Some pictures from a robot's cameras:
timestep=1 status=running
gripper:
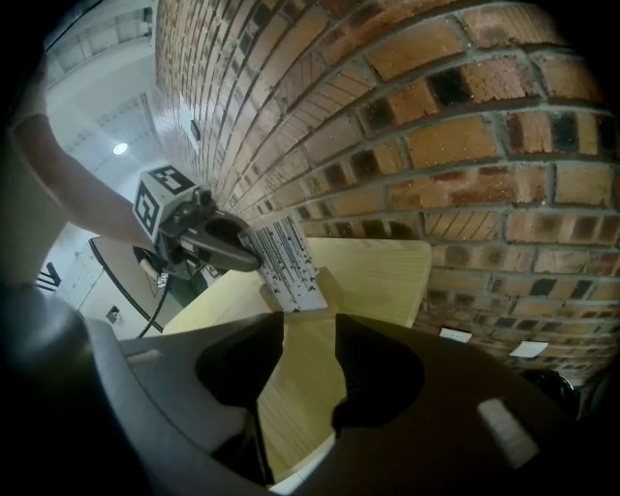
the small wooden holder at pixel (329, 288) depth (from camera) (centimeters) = 18.3
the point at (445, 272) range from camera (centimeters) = 21.9
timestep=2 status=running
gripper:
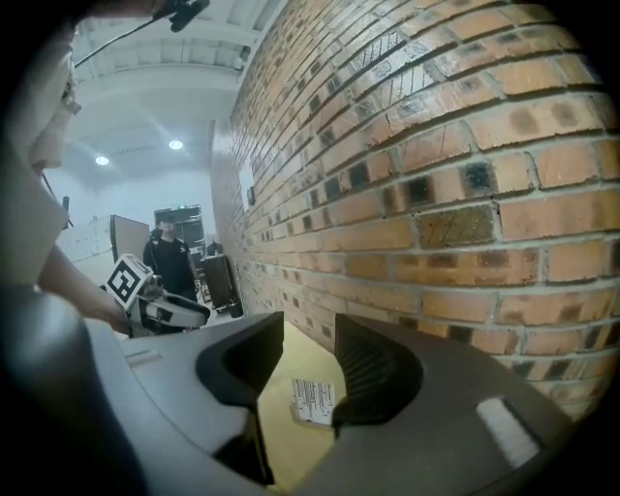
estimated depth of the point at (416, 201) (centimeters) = 19.7
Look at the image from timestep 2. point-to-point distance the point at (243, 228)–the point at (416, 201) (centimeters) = 114.1
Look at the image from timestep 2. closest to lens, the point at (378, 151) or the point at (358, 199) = point at (378, 151)
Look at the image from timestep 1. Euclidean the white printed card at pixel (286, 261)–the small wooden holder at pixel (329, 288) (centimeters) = 6.6
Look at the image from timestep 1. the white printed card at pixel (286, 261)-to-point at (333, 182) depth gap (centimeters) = 9.8
